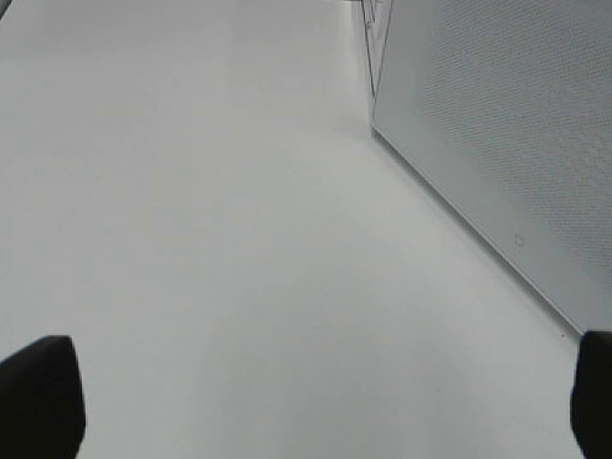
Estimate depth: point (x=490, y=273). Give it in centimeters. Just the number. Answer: 43.6
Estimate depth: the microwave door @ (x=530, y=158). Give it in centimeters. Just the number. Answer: 38.0
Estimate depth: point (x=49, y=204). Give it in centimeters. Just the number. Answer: 46.5
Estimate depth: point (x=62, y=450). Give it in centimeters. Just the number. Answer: 11.4
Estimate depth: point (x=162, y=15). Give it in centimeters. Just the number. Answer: 64.7
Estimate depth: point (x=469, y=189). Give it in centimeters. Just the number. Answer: 44.7
